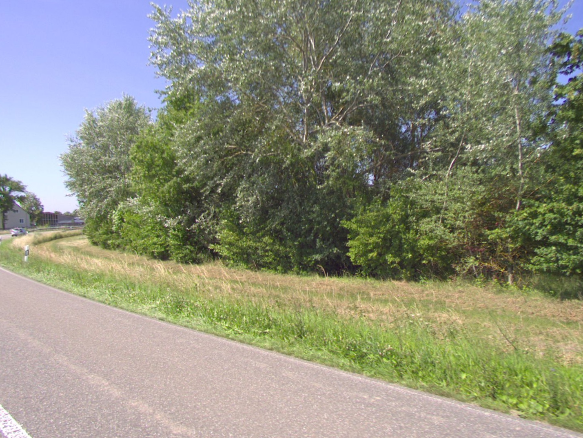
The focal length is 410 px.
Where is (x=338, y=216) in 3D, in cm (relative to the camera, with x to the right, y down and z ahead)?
(192, -11, 1661)

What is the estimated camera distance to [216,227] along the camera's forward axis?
22114mm

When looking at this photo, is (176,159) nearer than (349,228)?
No

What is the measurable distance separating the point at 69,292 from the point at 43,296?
3.05ft

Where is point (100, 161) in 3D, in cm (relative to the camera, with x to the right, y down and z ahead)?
(-1653, -484, 3506)

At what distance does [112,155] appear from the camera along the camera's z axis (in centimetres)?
4128

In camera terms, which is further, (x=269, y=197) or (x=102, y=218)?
(x=102, y=218)

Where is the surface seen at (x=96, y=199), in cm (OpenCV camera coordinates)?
(-1726, -168, 3581)

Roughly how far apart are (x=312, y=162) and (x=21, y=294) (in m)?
11.9

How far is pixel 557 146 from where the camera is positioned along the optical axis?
11813mm

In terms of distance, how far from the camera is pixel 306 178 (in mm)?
19340

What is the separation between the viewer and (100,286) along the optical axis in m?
10.4

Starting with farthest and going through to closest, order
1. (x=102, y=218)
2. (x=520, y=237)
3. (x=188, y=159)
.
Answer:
1. (x=102, y=218)
2. (x=188, y=159)
3. (x=520, y=237)

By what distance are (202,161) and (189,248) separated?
6823 millimetres

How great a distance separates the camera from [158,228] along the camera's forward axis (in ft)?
79.2

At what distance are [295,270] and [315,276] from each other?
1001 millimetres

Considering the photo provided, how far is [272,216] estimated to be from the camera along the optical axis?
18.0 m

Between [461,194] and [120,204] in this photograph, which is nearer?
[461,194]

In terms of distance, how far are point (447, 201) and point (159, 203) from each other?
1585 cm

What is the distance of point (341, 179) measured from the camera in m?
15.8

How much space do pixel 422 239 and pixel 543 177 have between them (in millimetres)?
4054

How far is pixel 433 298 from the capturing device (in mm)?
12390

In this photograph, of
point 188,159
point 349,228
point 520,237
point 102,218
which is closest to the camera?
point 520,237
